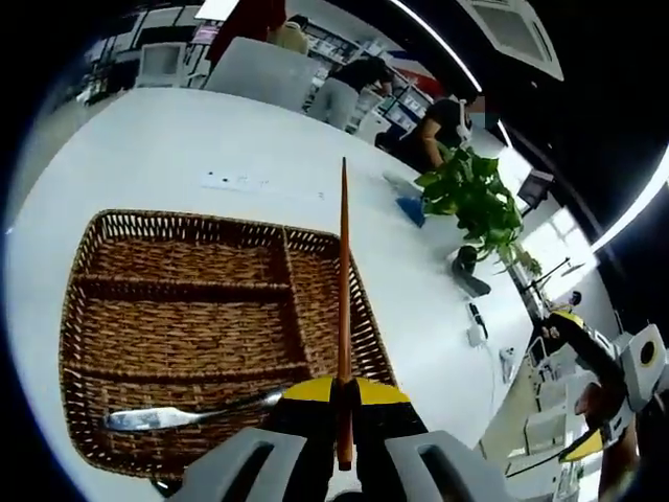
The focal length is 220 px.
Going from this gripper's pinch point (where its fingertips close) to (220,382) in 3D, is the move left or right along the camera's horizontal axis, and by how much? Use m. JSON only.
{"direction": "left", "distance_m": 0.118}

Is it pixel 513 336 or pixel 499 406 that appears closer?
pixel 499 406

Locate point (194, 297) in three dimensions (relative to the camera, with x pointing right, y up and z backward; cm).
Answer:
(-16.1, -2.8, -19.1)

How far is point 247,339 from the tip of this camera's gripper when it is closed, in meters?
0.136

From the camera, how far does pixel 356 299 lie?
29.1 centimetres

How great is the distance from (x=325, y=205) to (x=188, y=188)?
0.875ft

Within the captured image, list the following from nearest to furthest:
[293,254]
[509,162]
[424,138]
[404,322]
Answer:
1. [293,254]
2. [404,322]
3. [424,138]
4. [509,162]

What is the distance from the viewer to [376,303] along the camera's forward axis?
0.360 metres

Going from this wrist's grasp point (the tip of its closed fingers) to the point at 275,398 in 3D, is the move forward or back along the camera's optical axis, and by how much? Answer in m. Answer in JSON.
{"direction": "forward", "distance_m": 0.064}

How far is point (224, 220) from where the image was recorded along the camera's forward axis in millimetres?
221

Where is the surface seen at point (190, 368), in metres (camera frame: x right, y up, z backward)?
(-0.150, -0.093, -0.156)

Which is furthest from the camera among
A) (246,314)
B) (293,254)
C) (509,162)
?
(509,162)

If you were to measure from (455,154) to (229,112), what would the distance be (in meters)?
0.652

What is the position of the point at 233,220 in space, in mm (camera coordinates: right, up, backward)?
(-133, 59, -228)

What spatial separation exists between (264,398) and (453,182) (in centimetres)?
57.6

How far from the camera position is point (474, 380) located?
40.2 centimetres

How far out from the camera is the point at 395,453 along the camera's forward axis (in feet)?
0.154

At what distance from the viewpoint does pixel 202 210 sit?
0.261 meters

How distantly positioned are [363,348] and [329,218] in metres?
0.256

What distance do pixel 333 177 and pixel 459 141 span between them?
99.3 centimetres

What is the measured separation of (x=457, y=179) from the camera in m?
0.469

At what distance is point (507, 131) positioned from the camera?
3.243 m

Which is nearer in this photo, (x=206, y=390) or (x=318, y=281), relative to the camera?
(x=206, y=390)

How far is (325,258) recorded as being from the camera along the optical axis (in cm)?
33.9

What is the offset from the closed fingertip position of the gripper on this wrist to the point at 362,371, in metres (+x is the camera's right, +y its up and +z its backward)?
(0.021, -0.079, -0.138)

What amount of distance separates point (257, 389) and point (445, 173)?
59.1 centimetres

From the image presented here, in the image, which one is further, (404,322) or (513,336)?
(513,336)
